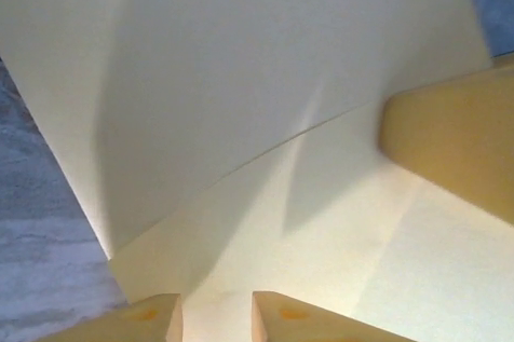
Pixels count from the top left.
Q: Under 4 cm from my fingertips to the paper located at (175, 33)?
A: no
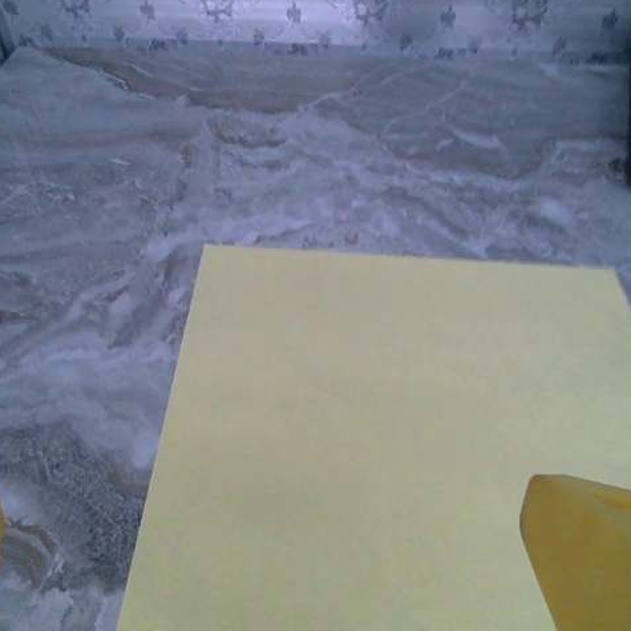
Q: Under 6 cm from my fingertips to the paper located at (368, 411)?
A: no
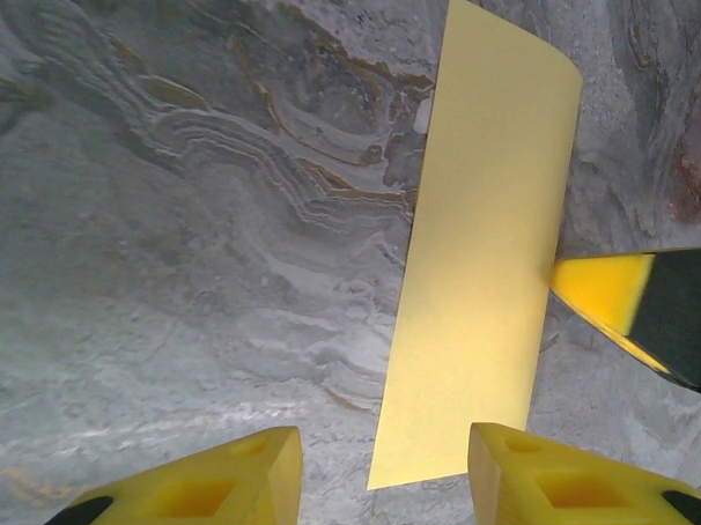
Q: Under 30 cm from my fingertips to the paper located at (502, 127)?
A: yes
